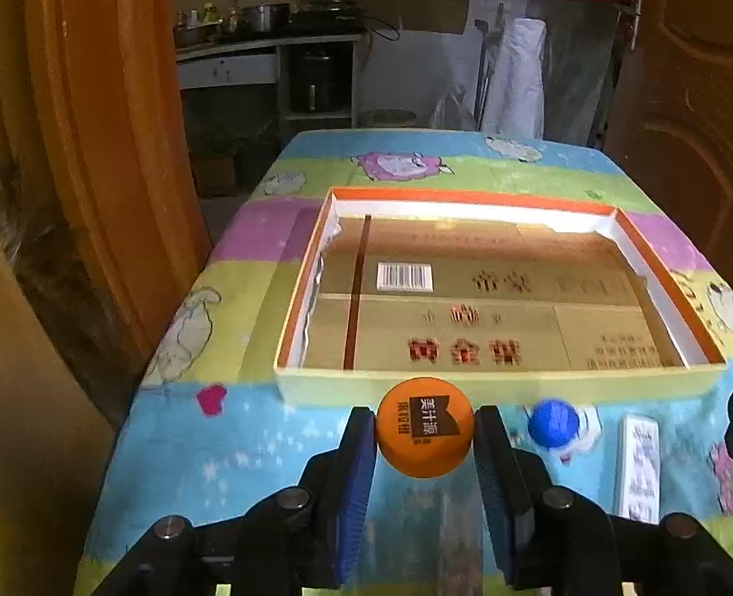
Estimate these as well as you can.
| distance camera to the tray @ x=500, y=383 | 9 inches. |
| camera-to-point at x=319, y=371 distance | 9 inches. |
| the point at x=94, y=421 observed depth | 9 inches. |
| closest between the point at x=258, y=212 and the point at x=182, y=160 | The point at x=182, y=160. |
| measured depth of the point at x=262, y=128 | 70 inches. |
| the point at x=326, y=76 z distance from camera | 64 inches. |
| viewer distance to the point at x=72, y=377 | 8 inches. |
